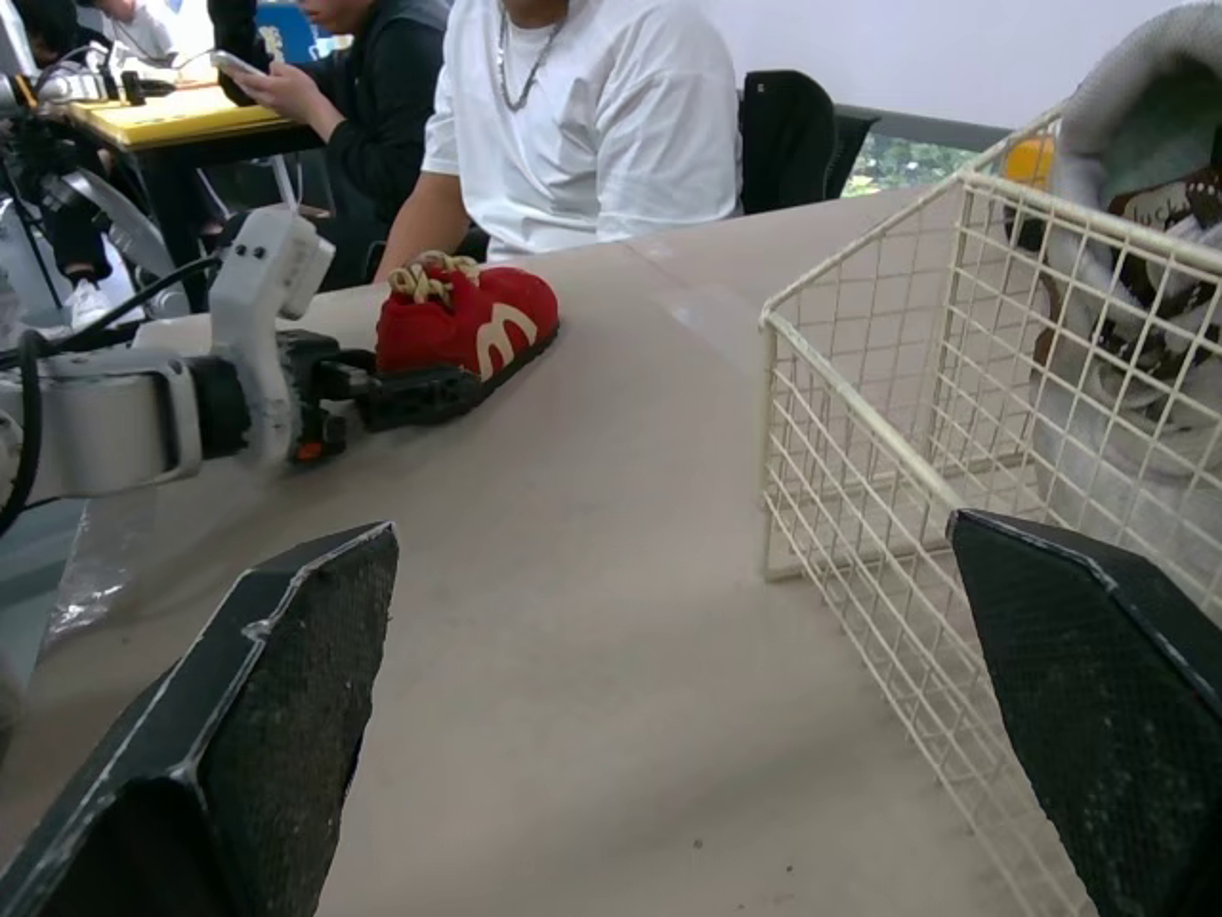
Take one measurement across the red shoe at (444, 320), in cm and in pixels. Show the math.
Actual span ~ 9.8 cm
Endpoints: (386, 303), (543, 349)
Apparent span = sqrt((543 - 386)**2 + (349 - 303)**2) = 164 px
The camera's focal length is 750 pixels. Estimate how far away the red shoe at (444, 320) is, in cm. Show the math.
Distance = focal length * actual span / apparent span = 750 * 9.8 / 164 = 44.8 cm
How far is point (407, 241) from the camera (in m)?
1.01
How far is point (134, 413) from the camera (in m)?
0.30
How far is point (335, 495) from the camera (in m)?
0.35
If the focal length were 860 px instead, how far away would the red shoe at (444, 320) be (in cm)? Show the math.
Distance = focal length * actual span / apparent span = 860 * 9.8 / 164 = 51.4 cm
